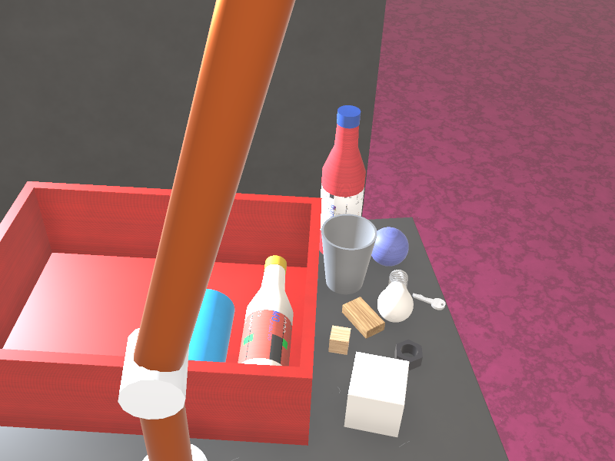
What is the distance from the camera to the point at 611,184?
2.470m

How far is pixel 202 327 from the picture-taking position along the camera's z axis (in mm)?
775

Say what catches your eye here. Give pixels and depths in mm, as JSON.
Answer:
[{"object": "cube", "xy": [339, 339], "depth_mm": 827}, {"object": "ball", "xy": [390, 247], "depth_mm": 931}]

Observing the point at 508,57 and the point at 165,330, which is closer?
the point at 165,330

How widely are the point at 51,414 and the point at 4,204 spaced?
2.531 feet

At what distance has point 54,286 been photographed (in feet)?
2.984

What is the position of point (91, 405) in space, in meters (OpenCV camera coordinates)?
(-0.231, 0.187, 0.710)

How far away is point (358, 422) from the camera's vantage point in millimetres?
747

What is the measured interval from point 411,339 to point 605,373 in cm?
116.7

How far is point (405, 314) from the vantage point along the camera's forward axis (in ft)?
2.821

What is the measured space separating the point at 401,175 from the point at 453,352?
1.668 meters

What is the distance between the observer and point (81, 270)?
937mm

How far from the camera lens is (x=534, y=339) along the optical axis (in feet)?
6.133

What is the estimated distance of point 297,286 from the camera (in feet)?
3.041

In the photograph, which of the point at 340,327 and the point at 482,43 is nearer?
the point at 340,327

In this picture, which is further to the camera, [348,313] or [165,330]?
[348,313]

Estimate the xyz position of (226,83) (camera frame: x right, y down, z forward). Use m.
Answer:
(-0.047, -0.084, 0.380)

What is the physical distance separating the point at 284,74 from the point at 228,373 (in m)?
0.741
